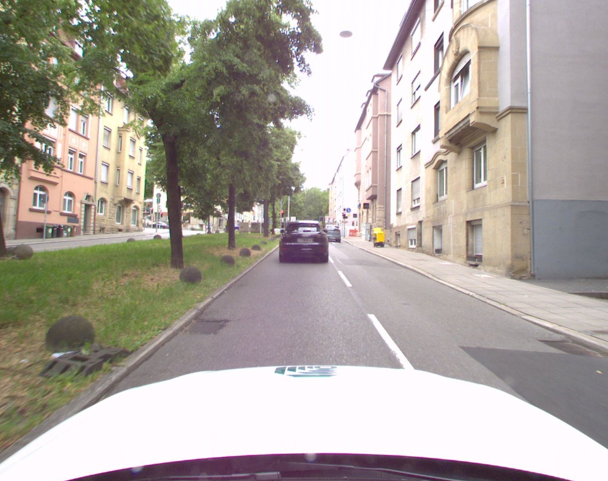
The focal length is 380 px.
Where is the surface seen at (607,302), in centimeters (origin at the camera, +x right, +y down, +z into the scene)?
(643, 129, 826)

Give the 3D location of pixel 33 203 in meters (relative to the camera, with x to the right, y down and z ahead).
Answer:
(-18.83, -2.61, 26.39)

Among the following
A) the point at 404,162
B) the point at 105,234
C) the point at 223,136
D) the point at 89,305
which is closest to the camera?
the point at 89,305

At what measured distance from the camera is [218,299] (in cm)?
766

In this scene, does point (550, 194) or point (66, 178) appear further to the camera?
point (66, 178)

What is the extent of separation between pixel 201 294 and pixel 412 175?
19165 mm

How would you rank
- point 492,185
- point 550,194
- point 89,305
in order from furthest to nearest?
point 492,185
point 550,194
point 89,305

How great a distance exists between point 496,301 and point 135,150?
126 feet

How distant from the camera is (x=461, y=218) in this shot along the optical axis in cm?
1590

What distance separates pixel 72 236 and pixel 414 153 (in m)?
25.6

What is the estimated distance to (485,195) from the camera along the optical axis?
14041 millimetres

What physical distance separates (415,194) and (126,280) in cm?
1889

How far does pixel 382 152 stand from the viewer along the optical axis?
1369 inches

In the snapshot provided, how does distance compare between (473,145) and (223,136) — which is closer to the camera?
(223,136)

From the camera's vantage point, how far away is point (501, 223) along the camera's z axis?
1270 centimetres

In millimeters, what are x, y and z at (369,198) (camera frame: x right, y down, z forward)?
(6433, -4185, 37563)

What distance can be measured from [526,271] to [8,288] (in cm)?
1312

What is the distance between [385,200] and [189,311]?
30.1 meters

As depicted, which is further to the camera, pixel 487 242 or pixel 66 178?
pixel 66 178

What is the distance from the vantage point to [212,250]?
667 inches

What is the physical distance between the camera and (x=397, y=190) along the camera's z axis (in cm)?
2767

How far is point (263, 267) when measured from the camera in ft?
43.8

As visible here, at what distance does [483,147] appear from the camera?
14778mm
